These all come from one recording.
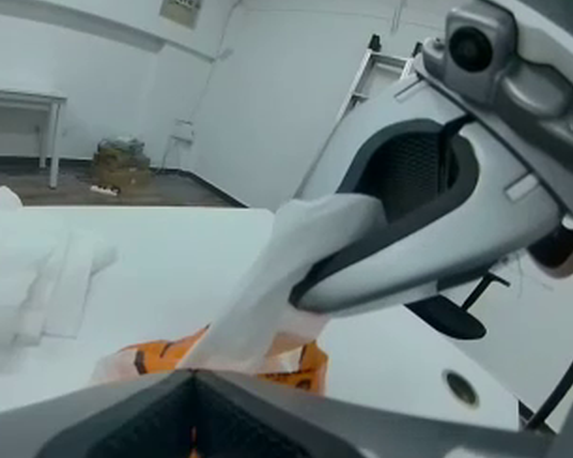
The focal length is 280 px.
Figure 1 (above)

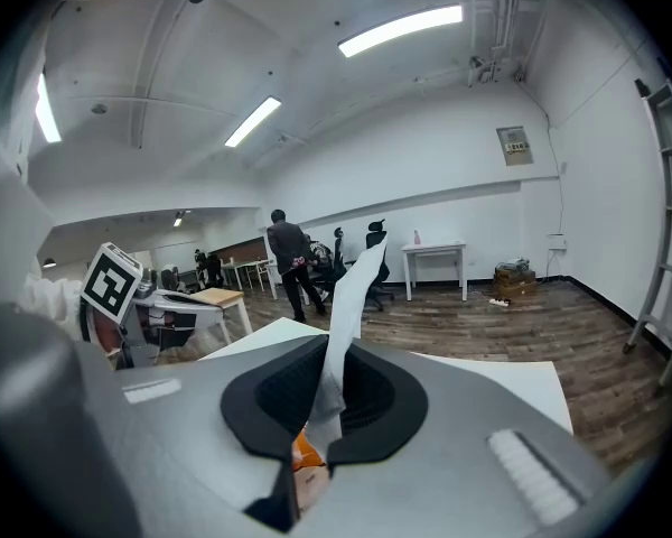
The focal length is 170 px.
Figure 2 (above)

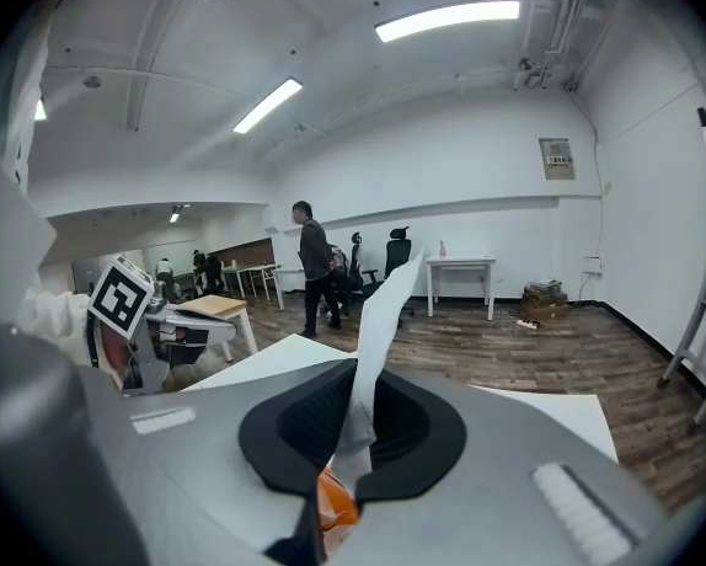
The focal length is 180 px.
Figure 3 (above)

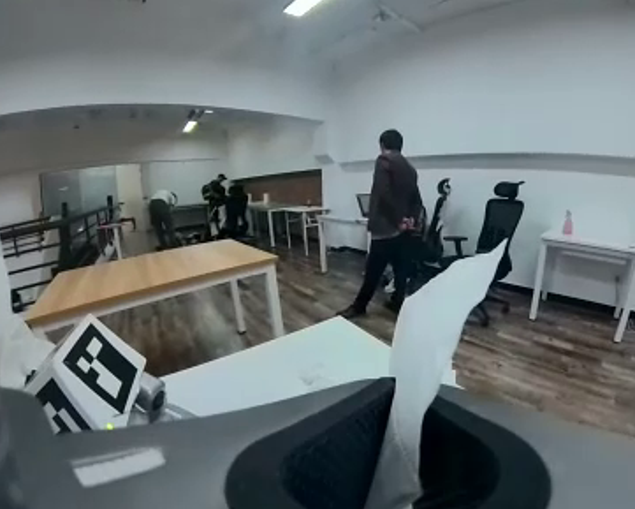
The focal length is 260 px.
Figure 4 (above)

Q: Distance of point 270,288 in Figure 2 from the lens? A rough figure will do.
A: 3.7 metres
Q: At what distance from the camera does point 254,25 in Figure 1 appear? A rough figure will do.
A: 2.3 metres
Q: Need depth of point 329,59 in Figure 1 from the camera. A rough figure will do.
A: 2.1 metres
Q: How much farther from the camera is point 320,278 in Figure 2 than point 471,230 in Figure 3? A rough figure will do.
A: 0.6 metres
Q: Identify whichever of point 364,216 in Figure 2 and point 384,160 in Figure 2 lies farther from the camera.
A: point 364,216 in Figure 2
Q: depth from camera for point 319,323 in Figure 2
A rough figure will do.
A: 1.9 metres
